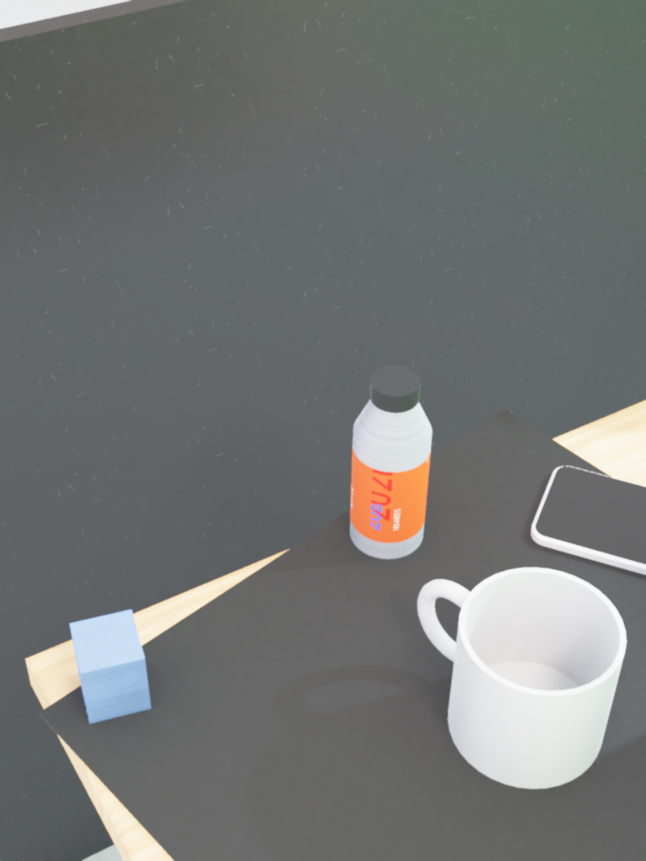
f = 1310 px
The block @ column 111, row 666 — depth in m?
~0.724m.
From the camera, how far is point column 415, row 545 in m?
~0.854m.
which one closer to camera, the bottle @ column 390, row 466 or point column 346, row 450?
The bottle @ column 390, row 466.
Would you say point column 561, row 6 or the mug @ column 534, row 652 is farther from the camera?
Point column 561, row 6.
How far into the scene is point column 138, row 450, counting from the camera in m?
~1.158m.
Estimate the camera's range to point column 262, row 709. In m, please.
~0.759m.
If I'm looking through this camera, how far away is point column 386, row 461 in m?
~0.794m.
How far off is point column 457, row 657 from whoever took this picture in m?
~0.711m.
